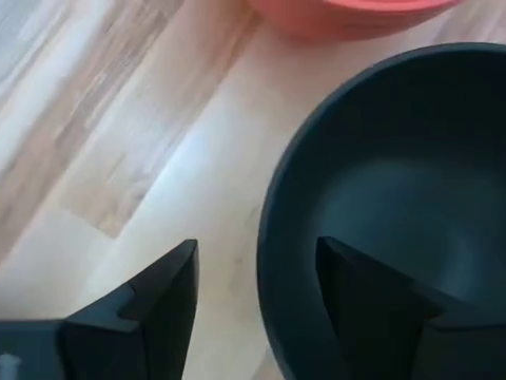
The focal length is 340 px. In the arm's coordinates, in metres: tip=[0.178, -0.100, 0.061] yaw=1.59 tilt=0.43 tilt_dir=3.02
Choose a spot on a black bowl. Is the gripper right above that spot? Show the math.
Black bowl: pixel (416, 175)
Where the gripper would land: (254, 252)
Gap right in the picture: about 0.091 m
Gap up in the picture: about 0.033 m
Picture right, in the arm's axes = (cos(yaw), sin(yaw)) = (cos(1.59), sin(1.59)) = (-0.019, 1.000)
Picture up, in the arm's axes = (-sin(yaw), cos(yaw)) = (-1.000, -0.019)
Move = gap right * picture right + gap up * picture up = 0.091 * (-0.019, 1.000) + 0.033 * (-1.000, -0.019) = (-0.035, 0.090) m
Target = tip + move = (0.178, -0.100) + (-0.035, 0.090) = (0.143, -0.010) m
Distance to move = sqrt((-0.035)^2 + 0.090^2) = 0.097 m
Lined up (within 0.02 m)? 0.097 >= 0.02, so no
